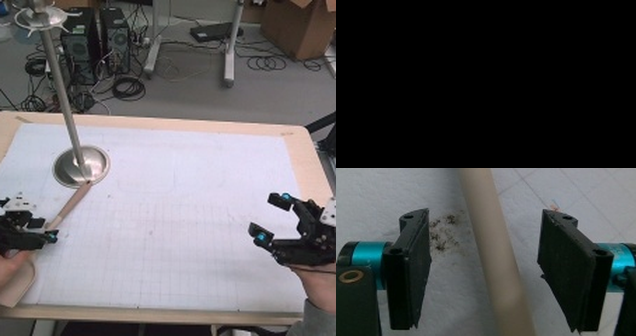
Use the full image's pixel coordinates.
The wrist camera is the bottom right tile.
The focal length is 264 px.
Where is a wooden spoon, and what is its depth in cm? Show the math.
Position in the image: (487, 218)
Endpoints: (470, 221), (502, 213)
Apparent size = √((502 - 470)² + (221 - 213)²) = 33 px
Actual size ≈ 1.4 cm
Depth = focal length · actual size / apparent size = 264 · 1.4 / 33 = 11.2 cm
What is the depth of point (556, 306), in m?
0.11
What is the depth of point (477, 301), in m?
0.11
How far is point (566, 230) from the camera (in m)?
0.08
